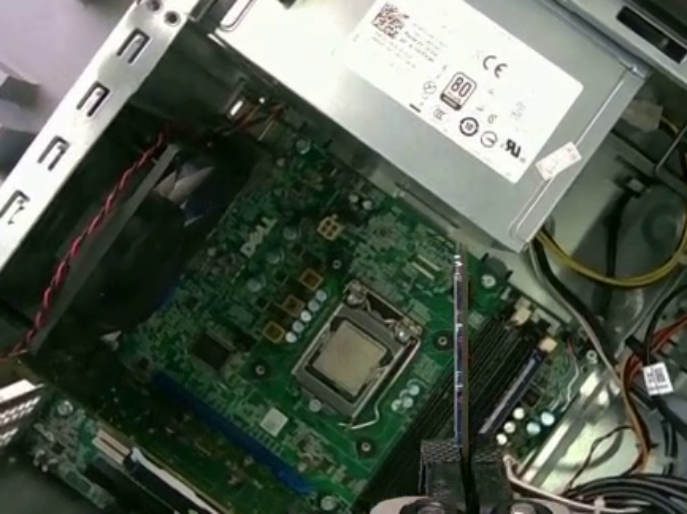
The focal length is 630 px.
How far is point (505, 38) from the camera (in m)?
0.22
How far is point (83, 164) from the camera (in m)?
0.21
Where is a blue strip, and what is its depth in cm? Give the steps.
Location: (289, 476)
Endpoints: (154, 373), (310, 493)
Apparent span = √((310 - 154)² + (493 - 373)²) = 197 px
Physical span ≈ 11.2 cm
Depth = focal length × physical span / apparent span = 630 × 11.2 / 197 = 35.8 cm
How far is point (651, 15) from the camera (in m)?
0.21
